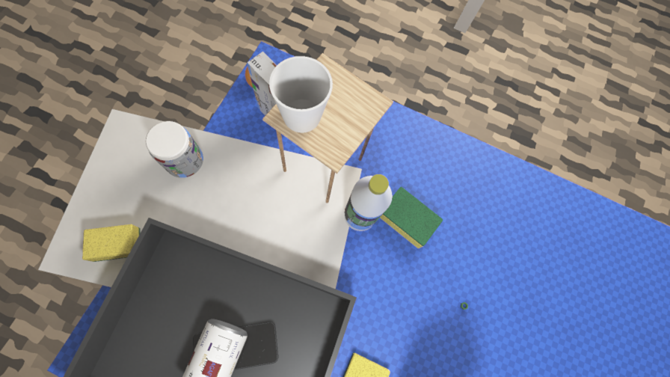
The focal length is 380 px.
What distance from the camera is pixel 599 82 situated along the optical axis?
2.055 metres

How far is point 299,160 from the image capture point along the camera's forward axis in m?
0.813

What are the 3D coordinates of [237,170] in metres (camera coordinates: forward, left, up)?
(0.797, 0.206, 0.039)

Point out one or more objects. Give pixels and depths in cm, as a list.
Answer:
- bottle (367, 202): 61.5 cm
- cup (300, 91): 56.3 cm
- sponge (109, 242): 70.0 cm
- jar (174, 149): 68.6 cm

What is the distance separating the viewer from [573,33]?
214.1 cm

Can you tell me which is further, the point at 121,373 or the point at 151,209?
the point at 151,209

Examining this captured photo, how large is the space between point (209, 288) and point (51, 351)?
1.256 meters

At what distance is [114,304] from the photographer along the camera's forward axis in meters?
0.655

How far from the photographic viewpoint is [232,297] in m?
0.720

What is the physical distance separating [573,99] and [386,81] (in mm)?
1011

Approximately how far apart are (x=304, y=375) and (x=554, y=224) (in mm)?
602

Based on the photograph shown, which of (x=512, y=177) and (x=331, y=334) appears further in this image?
(x=512, y=177)

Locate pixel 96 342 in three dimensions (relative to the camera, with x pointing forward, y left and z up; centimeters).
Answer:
(64.2, 40.6, -26.1)

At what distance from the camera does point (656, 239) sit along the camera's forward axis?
82.0 centimetres

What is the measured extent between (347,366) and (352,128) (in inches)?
17.25

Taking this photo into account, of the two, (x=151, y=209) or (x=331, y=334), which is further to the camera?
(x=151, y=209)

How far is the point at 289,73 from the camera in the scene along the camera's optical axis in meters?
0.522

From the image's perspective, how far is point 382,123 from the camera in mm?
854
